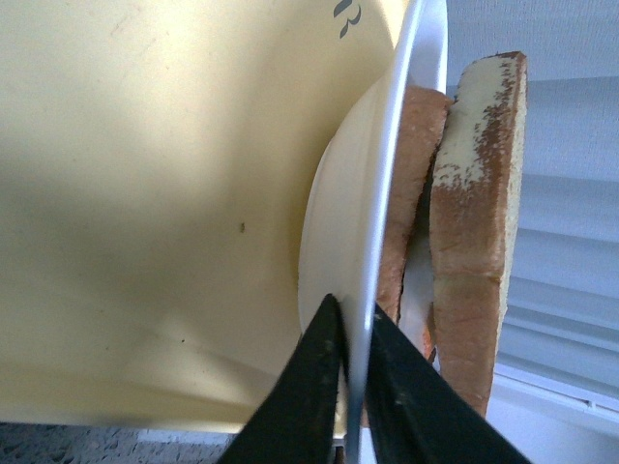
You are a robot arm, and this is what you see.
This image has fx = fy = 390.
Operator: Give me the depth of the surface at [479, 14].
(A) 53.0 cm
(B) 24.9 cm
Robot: B
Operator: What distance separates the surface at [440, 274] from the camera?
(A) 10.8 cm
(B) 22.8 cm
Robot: A
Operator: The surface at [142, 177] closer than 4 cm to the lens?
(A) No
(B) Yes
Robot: A
